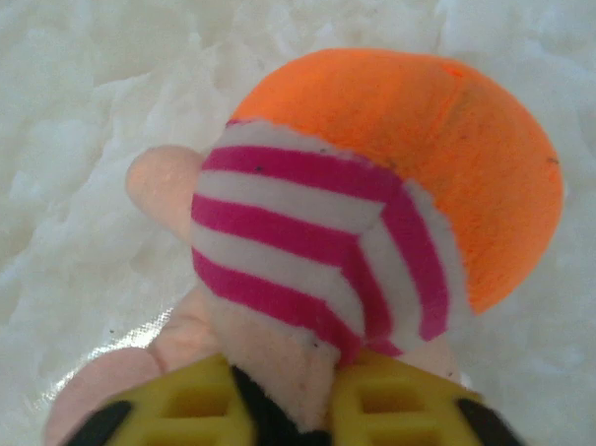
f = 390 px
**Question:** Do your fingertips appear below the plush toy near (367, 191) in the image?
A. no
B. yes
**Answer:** B. yes

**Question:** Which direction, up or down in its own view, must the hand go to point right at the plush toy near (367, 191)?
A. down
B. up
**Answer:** B. up

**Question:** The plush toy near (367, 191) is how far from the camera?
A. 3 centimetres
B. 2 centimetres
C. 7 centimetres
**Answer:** C. 7 centimetres

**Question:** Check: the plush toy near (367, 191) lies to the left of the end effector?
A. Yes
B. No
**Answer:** B. No

